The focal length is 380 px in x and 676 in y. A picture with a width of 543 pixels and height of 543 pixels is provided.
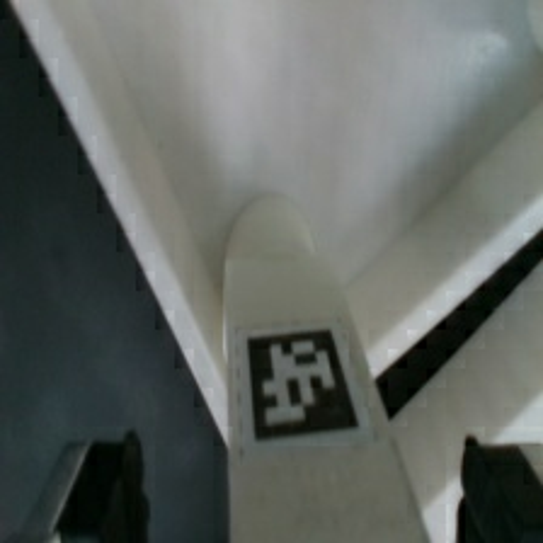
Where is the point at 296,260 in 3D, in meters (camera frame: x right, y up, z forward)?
(0.006, 0.001, 0.108)

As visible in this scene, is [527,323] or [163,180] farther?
[527,323]

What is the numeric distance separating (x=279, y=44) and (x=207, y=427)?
0.091 meters

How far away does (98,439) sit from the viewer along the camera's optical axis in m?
0.155

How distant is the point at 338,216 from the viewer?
0.137 meters

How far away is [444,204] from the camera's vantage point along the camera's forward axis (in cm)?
13.9

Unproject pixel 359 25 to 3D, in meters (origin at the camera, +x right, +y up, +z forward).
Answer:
(0.027, 0.043, 0.121)

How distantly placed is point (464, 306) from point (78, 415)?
0.155 m

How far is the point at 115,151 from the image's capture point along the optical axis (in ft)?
0.329

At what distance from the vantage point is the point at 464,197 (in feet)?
0.448

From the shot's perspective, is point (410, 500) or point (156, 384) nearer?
point (410, 500)

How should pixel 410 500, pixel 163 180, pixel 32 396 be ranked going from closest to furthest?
pixel 410 500 → pixel 163 180 → pixel 32 396

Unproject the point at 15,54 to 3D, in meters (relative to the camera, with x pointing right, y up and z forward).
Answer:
(-0.078, 0.036, 0.114)

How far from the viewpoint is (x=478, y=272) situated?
122 mm

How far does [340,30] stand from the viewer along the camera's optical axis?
4.76 inches

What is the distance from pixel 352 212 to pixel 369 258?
0.013m

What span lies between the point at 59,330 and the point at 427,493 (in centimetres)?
14.0

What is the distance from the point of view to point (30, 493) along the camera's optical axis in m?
0.155

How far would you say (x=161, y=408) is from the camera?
0.503ft

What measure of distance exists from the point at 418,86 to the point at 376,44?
0.017 m

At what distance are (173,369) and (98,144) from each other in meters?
0.067

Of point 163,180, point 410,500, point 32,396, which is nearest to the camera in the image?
point 410,500

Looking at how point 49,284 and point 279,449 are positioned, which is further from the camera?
point 49,284
